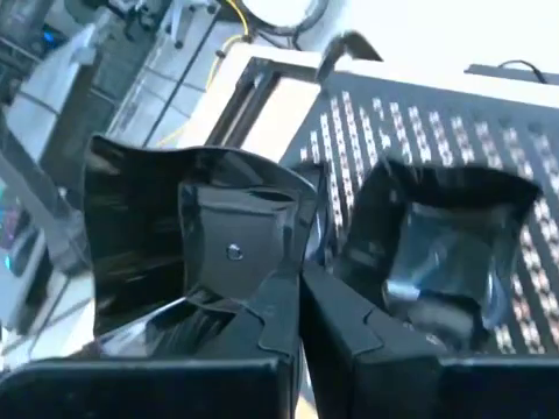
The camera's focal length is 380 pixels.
(1) How far into the scene is the point at column 433, row 147, counting from the camera? Report lengths in metres.
Solution: 0.242
(2) I want to know how far the point at column 178, row 33 is from the camera. Report lengths in metres.
Solution: 3.089
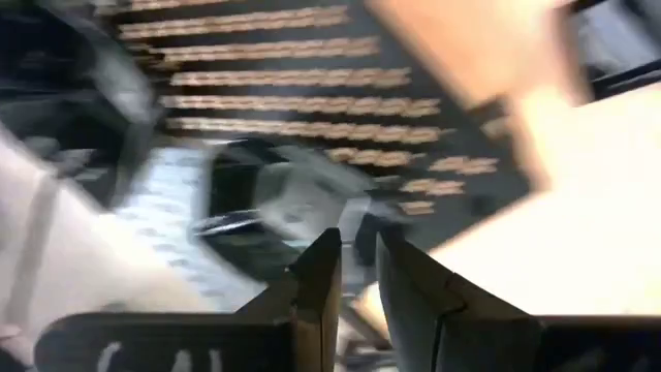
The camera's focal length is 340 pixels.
(3) How far into the scene is the point at column 305, row 285, counting from the camera? Report lengths in metres.
Solution: 0.067
(4) I want to know how far the point at column 507, row 271 is from the camera. Report lengths in metres.
Solution: 0.299
